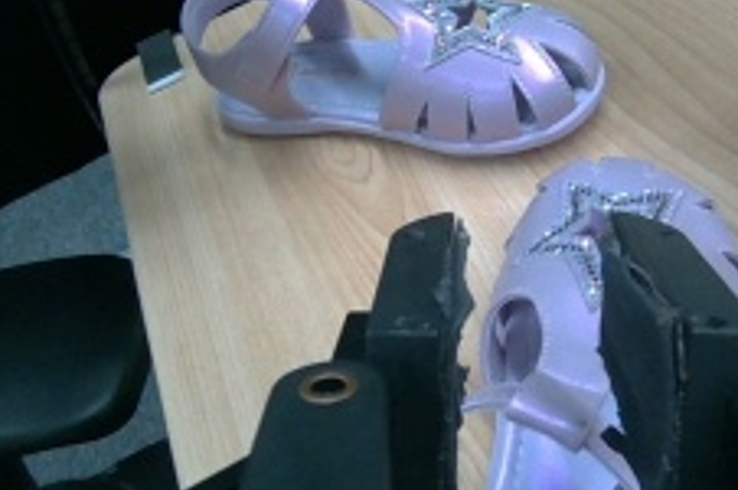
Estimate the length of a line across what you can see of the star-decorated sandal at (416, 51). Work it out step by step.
Real span ≈ 16.9 cm
Edges: (183, 26), (602, 72)
Span in the image = √((602 − 183)² + (72 − 26)²) = 422 px
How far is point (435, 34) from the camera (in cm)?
25.5
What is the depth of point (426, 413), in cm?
7.5
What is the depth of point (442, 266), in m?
0.088
